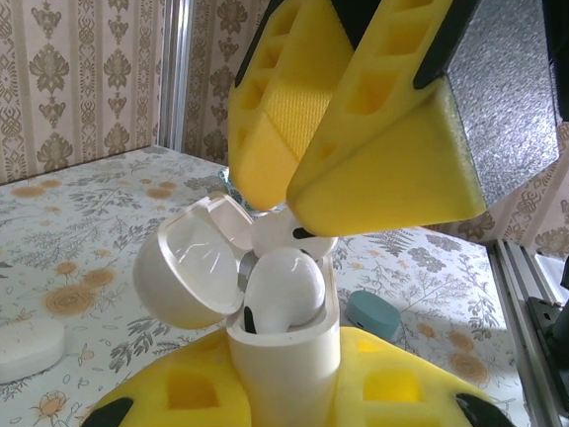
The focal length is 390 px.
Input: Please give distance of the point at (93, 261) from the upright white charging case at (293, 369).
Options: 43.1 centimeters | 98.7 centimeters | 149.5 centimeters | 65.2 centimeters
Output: 43.1 centimeters
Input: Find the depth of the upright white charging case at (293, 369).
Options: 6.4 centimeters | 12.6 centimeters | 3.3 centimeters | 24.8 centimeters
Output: 6.4 centimeters
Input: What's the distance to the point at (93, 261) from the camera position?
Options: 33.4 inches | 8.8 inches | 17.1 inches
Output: 17.1 inches
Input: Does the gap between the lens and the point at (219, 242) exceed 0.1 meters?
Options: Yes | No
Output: No
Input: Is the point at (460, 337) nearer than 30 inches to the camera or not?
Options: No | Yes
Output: Yes
